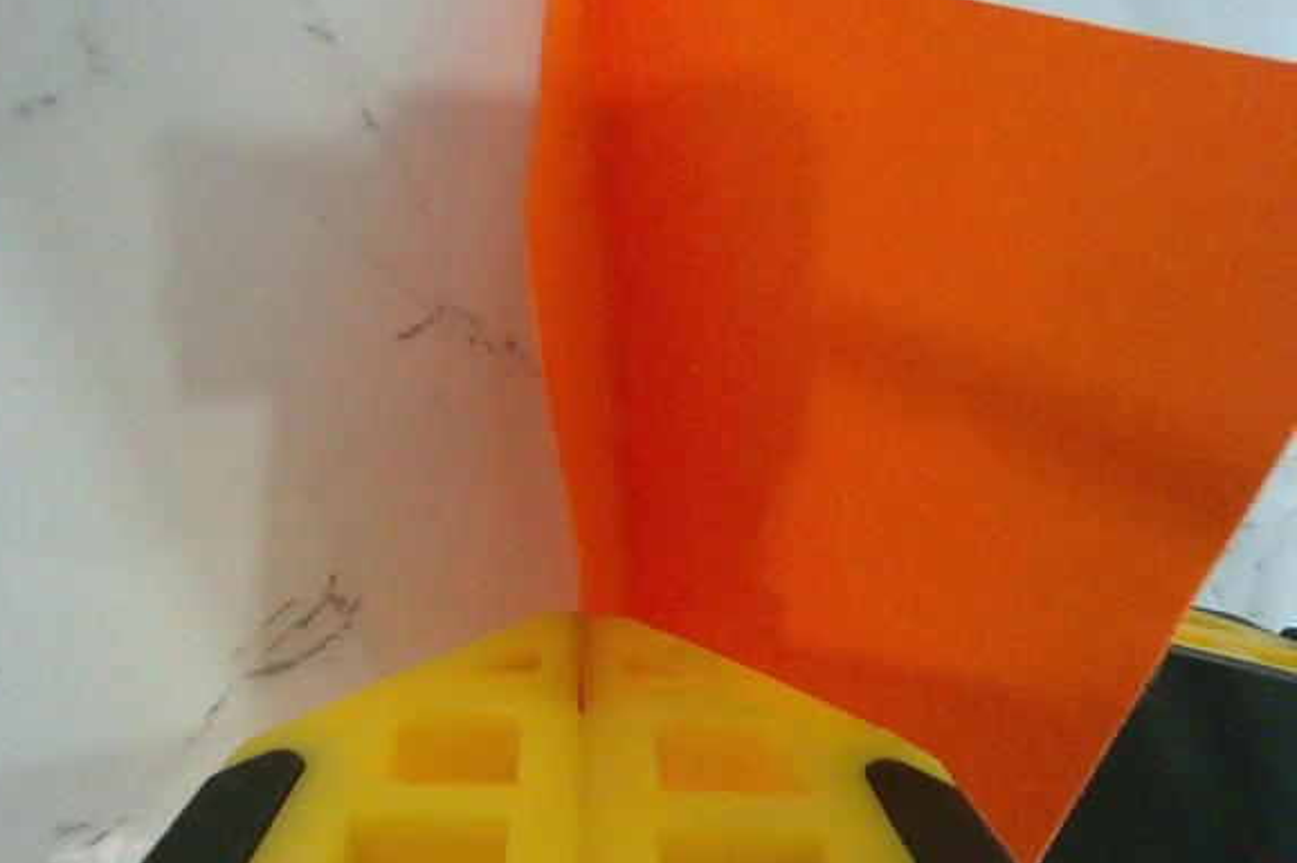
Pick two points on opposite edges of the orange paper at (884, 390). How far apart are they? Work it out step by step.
True size ≈ 7.5 cm
Opposite edges: (536, 295), (1256, 492)
Size in pixels = √((1256 - 536)² + (492 - 295)²) = 746 px
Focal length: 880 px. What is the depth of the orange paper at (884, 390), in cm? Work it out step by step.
Depth = focal length · true size / size in pixels = 880 · 7.5 / 746 = 8.8 cm
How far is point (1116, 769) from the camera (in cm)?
11.6
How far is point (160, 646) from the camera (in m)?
0.09
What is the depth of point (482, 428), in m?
0.11
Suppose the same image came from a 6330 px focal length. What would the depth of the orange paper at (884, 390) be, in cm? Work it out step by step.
Depth = focal length · true size / size in pixels = 6330 · 7.5 / 746 = 63.6 cm
